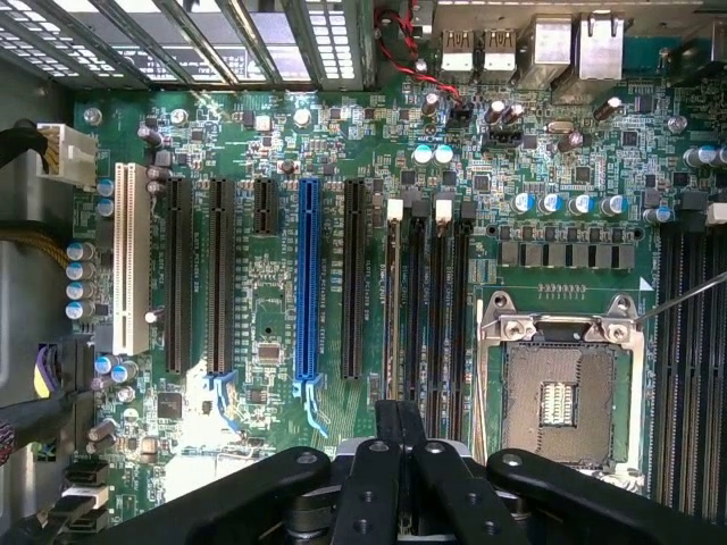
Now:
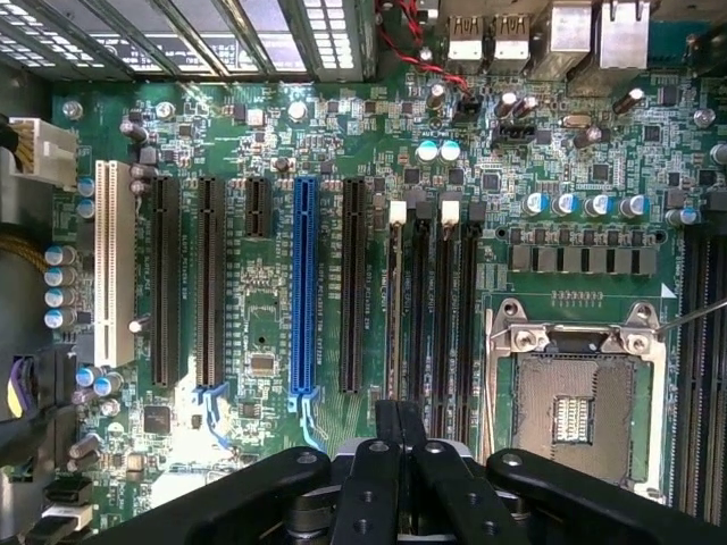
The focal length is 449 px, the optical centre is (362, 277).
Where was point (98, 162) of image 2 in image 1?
[117, 165]
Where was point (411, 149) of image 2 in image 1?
[408, 152]
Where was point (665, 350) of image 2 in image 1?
[643, 339]
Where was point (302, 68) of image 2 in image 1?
[307, 78]
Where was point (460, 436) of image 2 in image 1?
[454, 421]
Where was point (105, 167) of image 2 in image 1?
[124, 169]
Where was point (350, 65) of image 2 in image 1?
[351, 75]
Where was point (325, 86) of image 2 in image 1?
[328, 95]
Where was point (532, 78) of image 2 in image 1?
[519, 88]
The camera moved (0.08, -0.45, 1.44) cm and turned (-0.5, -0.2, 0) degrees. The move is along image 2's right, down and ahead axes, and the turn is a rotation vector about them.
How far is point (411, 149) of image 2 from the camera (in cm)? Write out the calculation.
Match in image 1: (408, 152)
Lens distortion: small
Without the rotation = (408, 152) rotated by (0.5, 0.2, 0) degrees = (410, 148)
Parallax in x = 410 − 411 = -1 px, too small to triangulate
Depth by eye ≈ 19.1 cm
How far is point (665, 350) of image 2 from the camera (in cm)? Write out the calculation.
Match in image 1: (643, 339)
Lens distortion: small
Without the rotation = (643, 339) rotated by (0.5, 0.2, 0) degrees = (645, 335)
Parallax in x = 645 − 665 = -20 px
Pixels from centre = 645 − 362 = 283 px
Depth = (focal length × move right − pixels from centre × move ahead) / parallax = (449 × 0.08 − 283 × 1.44) / (-20) = (35.92 − 407.52) / (-20) = -371.6 / (-20) = 18.6 cm
